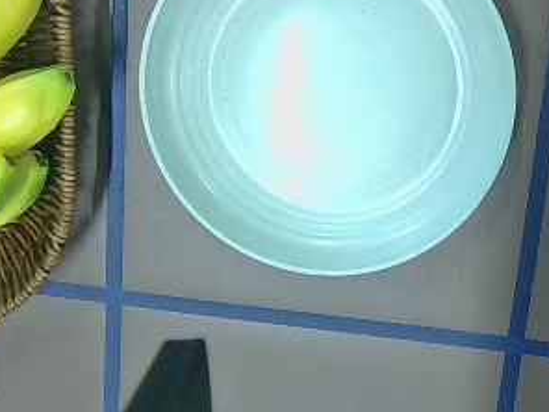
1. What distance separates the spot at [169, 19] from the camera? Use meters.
It's roughly 0.46 m from the lens.
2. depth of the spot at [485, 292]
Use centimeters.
The spot at [485, 292] sits about 49 cm away.
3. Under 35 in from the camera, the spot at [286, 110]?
yes
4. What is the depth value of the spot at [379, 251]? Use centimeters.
47 cm or so.
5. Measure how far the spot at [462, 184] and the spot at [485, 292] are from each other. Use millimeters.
That's roughly 73 mm.
